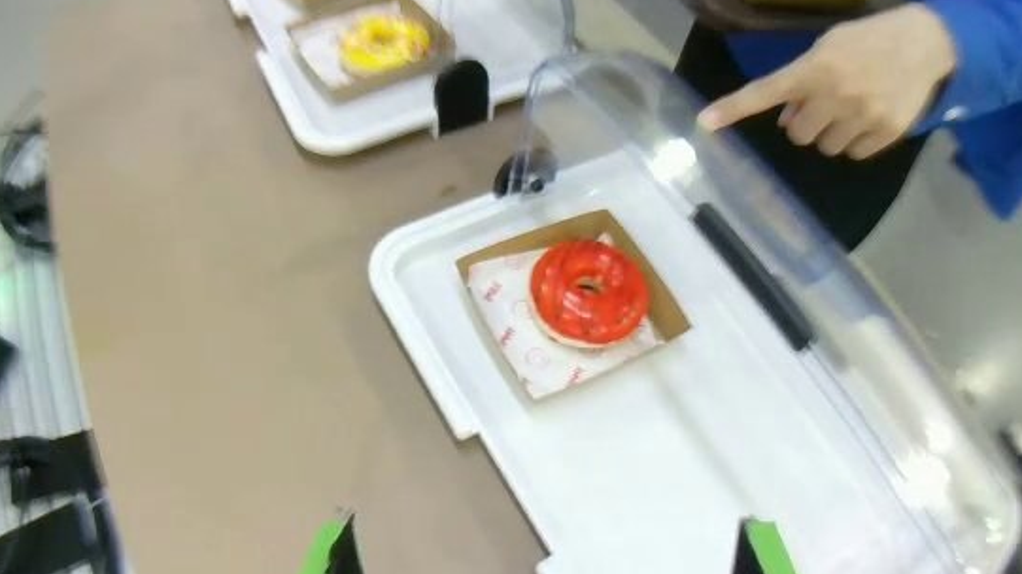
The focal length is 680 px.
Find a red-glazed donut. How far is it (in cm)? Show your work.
Position in the image: (590, 293)
Opposite edges: (531, 293), (647, 293)
Size in the image = 647 - 531 = 116 px
Actual size ≈ 8.9 cm
Distance from the camera = focal length · actual size / size in the image = 680 · 8.9 / 116 = 52.2 cm
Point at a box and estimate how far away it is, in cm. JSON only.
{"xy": [316, 34], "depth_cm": 67.1}
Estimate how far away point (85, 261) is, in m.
0.518
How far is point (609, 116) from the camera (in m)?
0.399
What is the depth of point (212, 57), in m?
0.658
